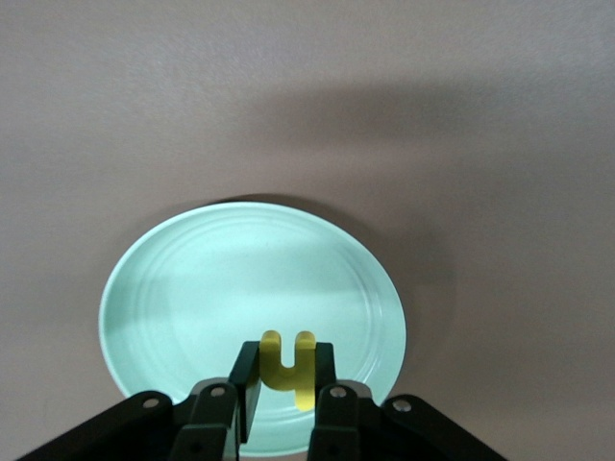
Input: Would the spot at pixel [343, 34] be more than 10 centimeters from the camera in this shot? Return a boolean.
Output: true
Input: Measure how far the spot at pixel [441, 303] and the spot at pixel [259, 146] are from each other. I need it in centimetres.
Output: 16.5
Input: How far does the camera sit from the spot at pixel [465, 46], in centimetres?
Output: 20.6
